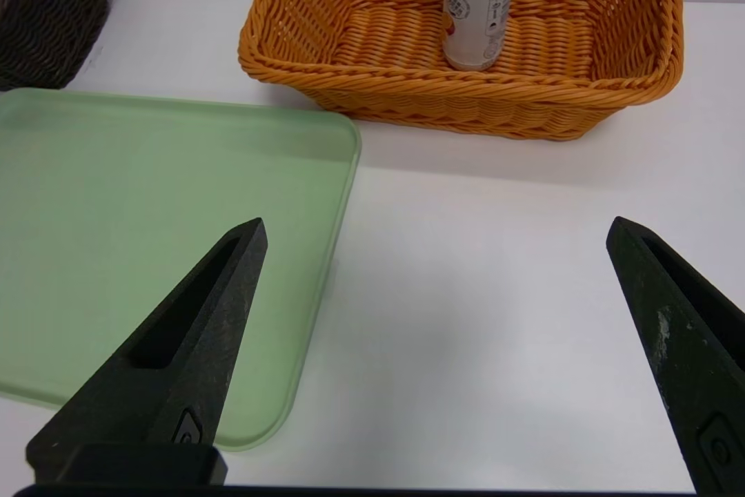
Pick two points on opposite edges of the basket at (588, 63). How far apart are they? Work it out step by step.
Real size ≈ 28.5 cm
Edges: (244, 70), (681, 70)
Apparent size = 681 − 244 = 437 px
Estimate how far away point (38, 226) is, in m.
0.379
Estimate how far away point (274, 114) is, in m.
0.394
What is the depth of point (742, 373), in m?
0.071
